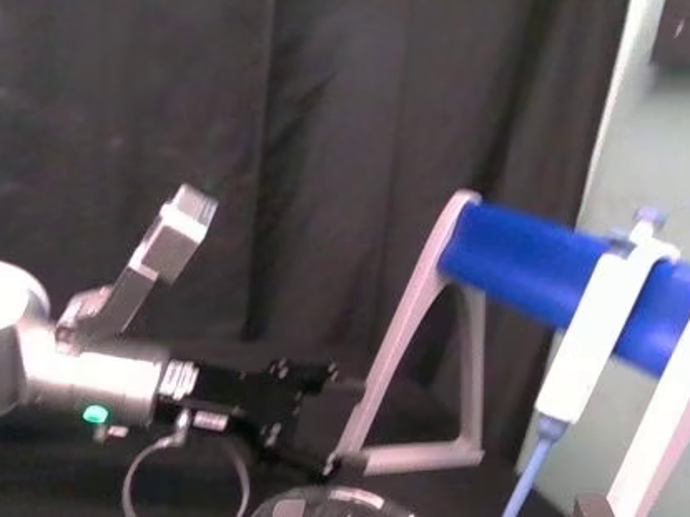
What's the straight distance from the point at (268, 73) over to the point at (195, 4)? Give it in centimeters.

about 11.5 cm

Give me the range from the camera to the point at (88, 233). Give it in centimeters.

about 83.2 cm

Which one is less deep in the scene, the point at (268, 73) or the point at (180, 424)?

the point at (180, 424)

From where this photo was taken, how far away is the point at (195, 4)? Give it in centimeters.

about 79.7 cm

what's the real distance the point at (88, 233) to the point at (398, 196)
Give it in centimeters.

about 41.0 cm

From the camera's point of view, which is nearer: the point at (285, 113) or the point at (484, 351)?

the point at (285, 113)

